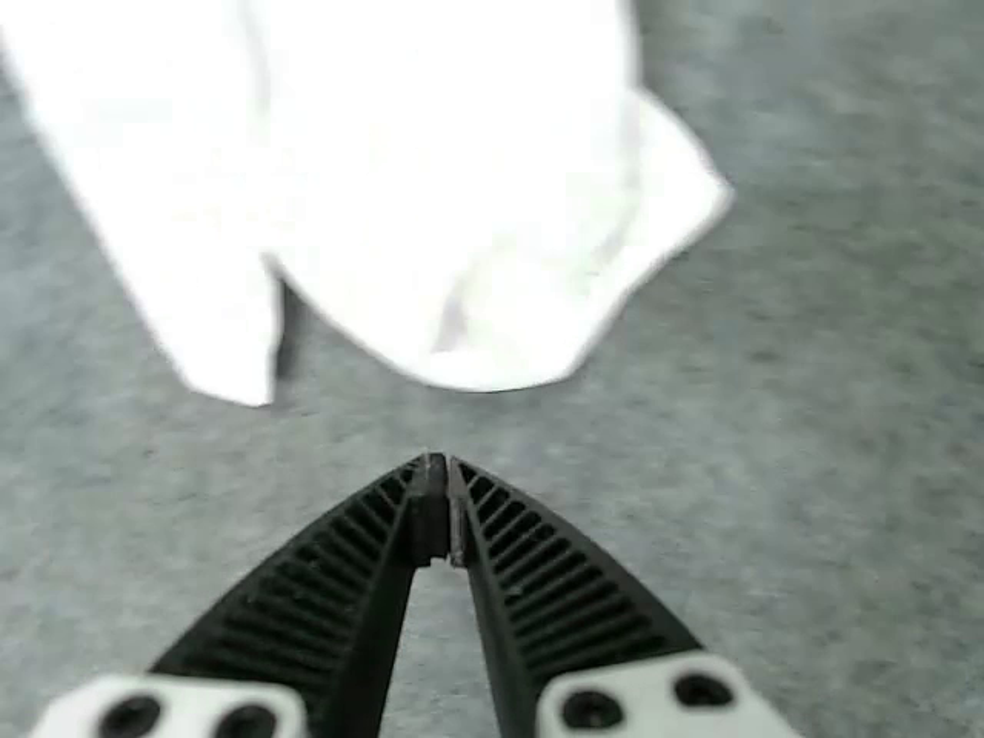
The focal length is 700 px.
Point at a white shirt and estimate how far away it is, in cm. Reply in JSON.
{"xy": [417, 185], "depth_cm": 22.0}
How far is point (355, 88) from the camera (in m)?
0.21
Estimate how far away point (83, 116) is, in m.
0.22
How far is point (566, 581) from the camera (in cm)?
9.5
